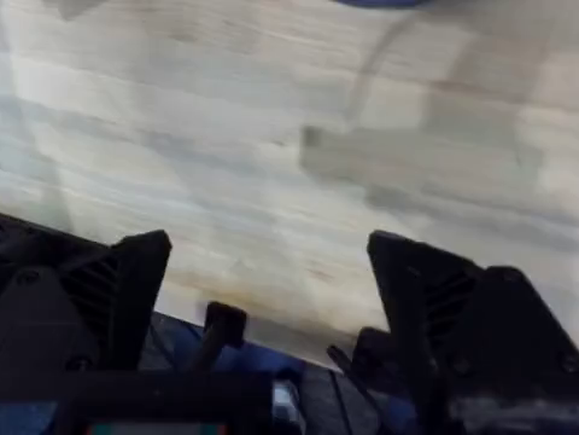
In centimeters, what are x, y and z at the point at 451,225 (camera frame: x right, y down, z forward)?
(14.4, 0.7, 40.2)

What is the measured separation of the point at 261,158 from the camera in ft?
1.394

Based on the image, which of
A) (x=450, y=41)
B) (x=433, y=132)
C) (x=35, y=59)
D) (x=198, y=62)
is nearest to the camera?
(x=450, y=41)

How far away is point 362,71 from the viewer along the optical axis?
1.224 feet

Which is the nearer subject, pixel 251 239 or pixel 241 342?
pixel 251 239

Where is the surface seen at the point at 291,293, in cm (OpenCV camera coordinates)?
(0.1, 8.0, 47.2)

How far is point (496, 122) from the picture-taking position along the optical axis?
36.2cm

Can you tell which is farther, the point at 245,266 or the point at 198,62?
the point at 245,266

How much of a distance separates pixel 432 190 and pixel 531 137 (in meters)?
0.085

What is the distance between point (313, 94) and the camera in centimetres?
39.0

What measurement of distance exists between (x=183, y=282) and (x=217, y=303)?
47 mm

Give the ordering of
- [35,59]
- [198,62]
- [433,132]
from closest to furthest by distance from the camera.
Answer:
[433,132] → [198,62] → [35,59]

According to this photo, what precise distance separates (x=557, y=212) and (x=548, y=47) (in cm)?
13.1

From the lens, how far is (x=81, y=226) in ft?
1.689

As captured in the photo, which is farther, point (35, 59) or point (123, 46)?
point (35, 59)

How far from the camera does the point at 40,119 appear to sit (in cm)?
47.4

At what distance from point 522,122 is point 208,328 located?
37.7cm

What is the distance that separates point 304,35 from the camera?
14.74 inches

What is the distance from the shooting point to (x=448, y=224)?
1.320 feet

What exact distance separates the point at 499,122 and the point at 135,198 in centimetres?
36.3

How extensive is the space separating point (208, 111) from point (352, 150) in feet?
0.470

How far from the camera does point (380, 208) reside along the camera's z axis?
1.356 ft

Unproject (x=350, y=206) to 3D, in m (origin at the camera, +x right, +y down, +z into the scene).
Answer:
(0.057, -0.011, 0.419)
